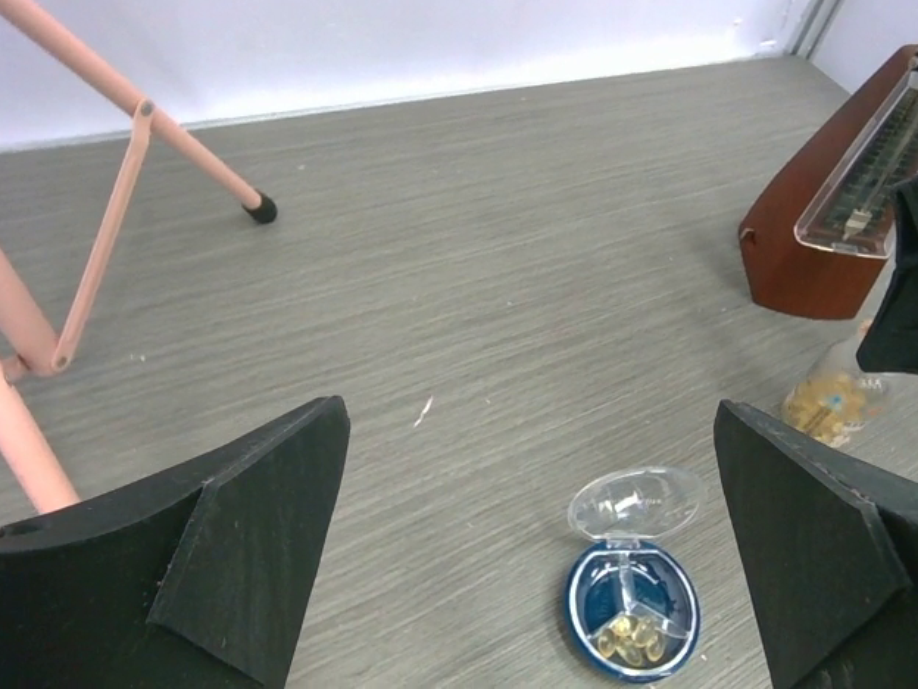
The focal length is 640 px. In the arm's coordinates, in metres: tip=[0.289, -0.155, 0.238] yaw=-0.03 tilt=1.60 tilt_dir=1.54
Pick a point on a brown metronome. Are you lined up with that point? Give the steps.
Brown metronome: pixel (815, 225)
Spot straight below the gripper: (451, 670)
Error right in the picture: about 0.241 m
Error up in the picture: about 0.294 m
Picture right, in the arm's axes = (cos(yaw), sin(yaw)) = (cos(-0.03), sin(-0.03)) = (1.000, -0.030)
Picture up, in the arm's axes = (-sin(yaw), cos(yaw)) = (0.030, 1.000)
Move = error right * picture right + error up * picture up = 0.241 * (1.000, -0.030) + 0.294 * (0.030, 1.000) = (0.250, 0.287) m
Target = tip + move = (0.289, -0.155) + (0.250, 0.287) = (0.539, 0.132) m
Distance to move = sqrt(0.250^2 + 0.287^2) = 0.381 m
Lined up (within 0.02 m)? 0.381 >= 0.02, so no
